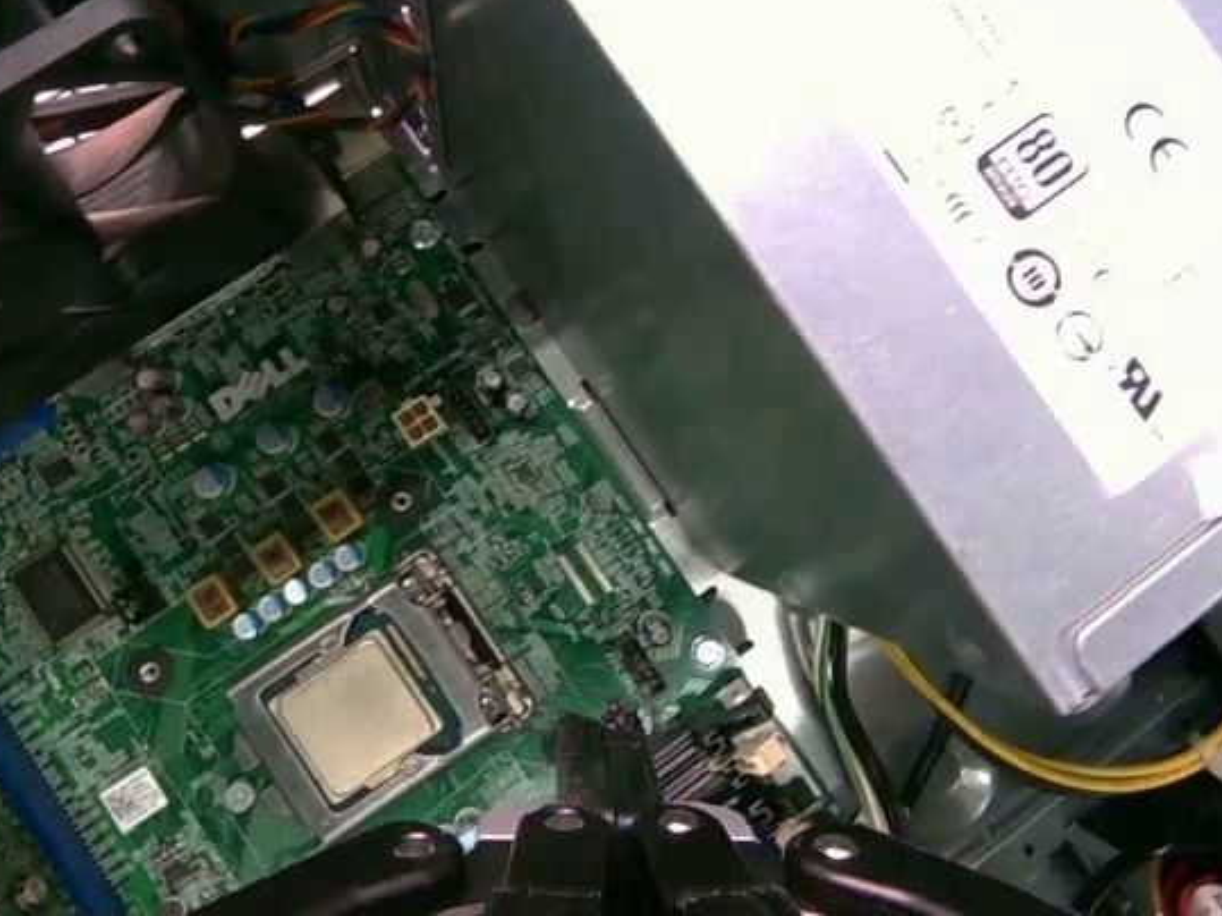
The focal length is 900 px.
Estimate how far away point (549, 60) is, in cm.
11.7
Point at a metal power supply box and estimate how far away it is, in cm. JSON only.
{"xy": [855, 139], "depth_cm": 10.1}
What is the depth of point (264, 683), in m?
0.222
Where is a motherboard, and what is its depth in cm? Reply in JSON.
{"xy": [282, 588], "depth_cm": 22.6}
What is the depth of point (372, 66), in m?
0.208
